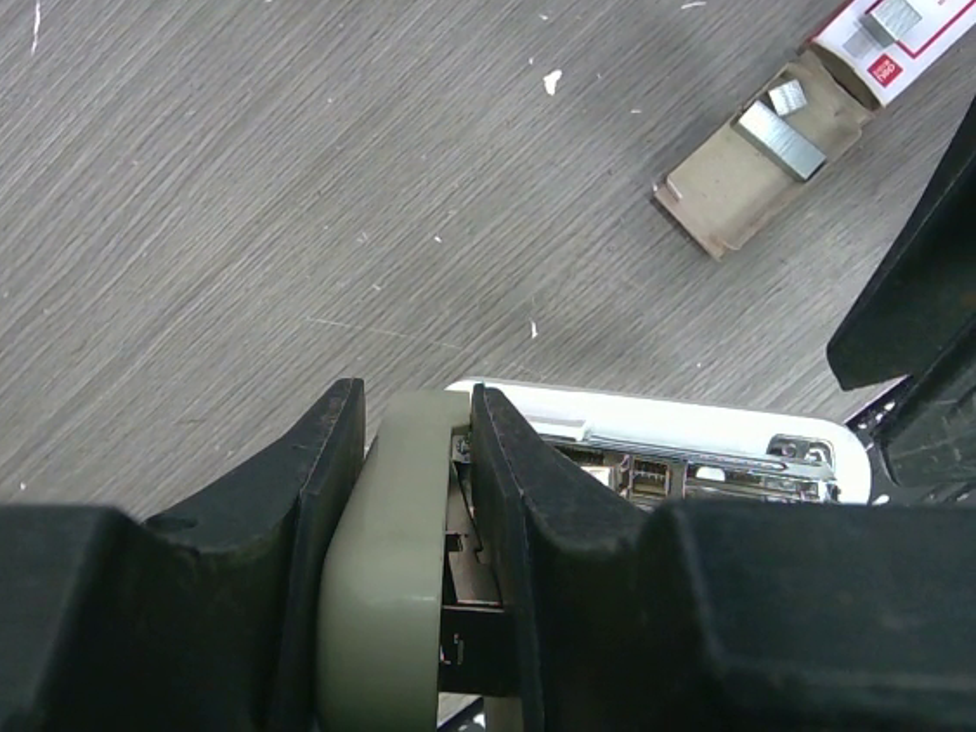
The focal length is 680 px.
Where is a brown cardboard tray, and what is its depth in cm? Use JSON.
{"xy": [723, 198], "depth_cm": 28.4}
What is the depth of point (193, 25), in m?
0.308
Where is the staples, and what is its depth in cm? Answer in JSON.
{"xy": [782, 134], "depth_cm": 27.3}
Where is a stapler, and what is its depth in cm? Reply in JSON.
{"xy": [682, 441], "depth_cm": 15.9}
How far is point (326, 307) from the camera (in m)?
0.309
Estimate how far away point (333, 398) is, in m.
0.129
